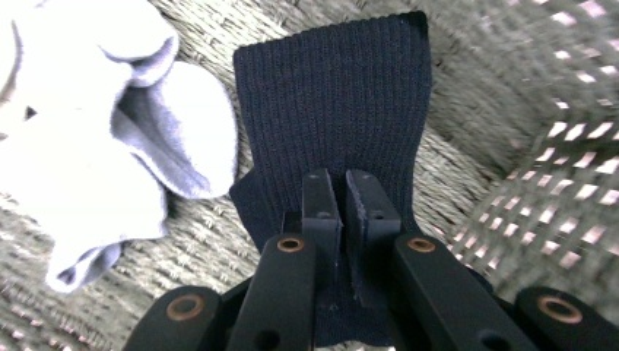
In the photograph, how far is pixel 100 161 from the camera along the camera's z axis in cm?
14.1

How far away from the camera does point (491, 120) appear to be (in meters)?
0.159

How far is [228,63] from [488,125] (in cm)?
13.4

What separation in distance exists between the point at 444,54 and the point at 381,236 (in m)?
0.118

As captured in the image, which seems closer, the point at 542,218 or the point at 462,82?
the point at 542,218

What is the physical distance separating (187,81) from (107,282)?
0.125m

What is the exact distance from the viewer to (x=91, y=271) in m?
0.152

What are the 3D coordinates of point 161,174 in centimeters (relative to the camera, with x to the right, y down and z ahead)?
(-6.4, 0.0, 13.7)

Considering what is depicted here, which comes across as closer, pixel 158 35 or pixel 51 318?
pixel 158 35

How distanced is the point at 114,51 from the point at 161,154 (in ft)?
0.150

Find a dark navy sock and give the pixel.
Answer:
(336, 95)

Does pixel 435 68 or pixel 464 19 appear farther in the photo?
pixel 435 68

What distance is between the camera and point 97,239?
0.146 meters

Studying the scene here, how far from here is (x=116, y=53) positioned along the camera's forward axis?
0.129 metres

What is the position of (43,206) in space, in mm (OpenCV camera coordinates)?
(-124, 15, 147)

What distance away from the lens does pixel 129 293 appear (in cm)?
18.2

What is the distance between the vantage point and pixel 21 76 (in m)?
0.142

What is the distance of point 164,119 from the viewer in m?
0.153
